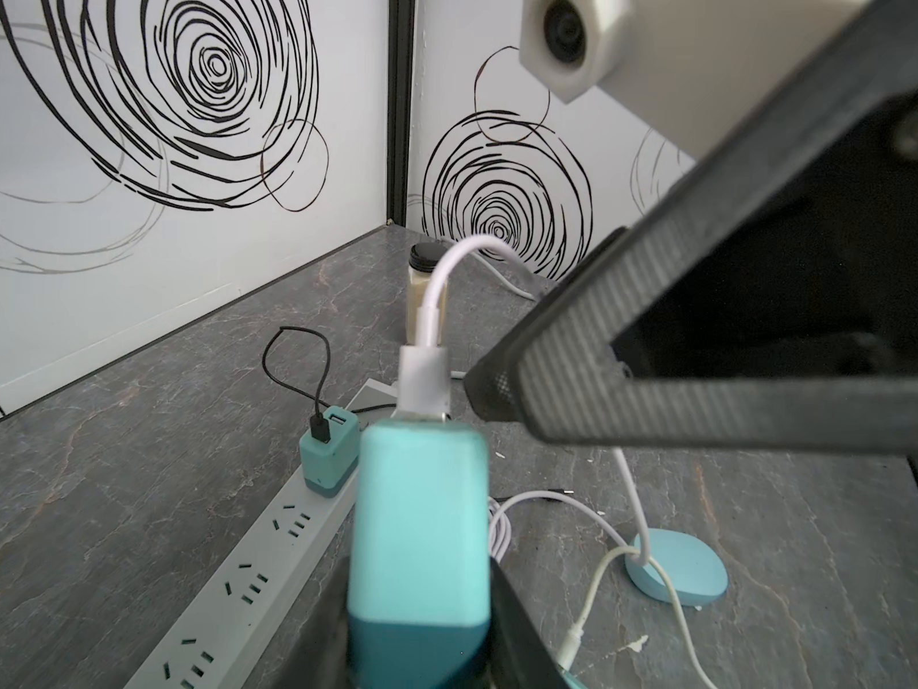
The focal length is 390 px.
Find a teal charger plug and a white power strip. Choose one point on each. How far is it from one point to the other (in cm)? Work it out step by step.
Teal charger plug: at (329, 460), depth: about 24.9 cm
White power strip: at (206, 654), depth: about 20.8 cm
Gap across the image: about 10.4 cm
Depth gap = 24.9 - 20.8 = 4.1 cm
Distance = sqrt(gap across the image^2 + depth gap^2) = sqrt(10.4^2 + 4.1^2) = 11.2 cm
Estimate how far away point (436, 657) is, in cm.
6.7
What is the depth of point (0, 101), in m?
0.315
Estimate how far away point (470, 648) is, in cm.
6.7
